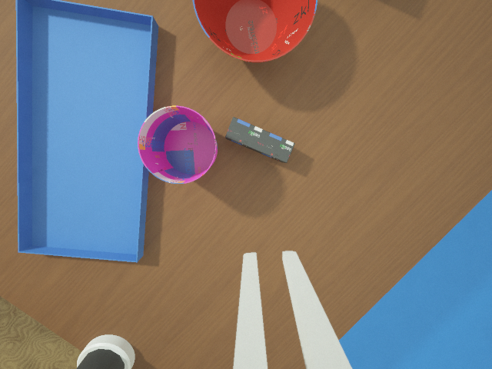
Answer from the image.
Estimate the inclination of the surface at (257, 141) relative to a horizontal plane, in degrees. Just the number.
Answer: 0
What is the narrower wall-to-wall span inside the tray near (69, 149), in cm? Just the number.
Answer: 17.6
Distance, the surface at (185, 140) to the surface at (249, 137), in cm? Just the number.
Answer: 10.5
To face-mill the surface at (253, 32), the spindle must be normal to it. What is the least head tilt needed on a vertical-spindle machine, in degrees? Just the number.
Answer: 0
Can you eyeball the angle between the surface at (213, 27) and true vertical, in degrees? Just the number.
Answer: 31
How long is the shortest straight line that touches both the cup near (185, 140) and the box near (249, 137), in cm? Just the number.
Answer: 1.4
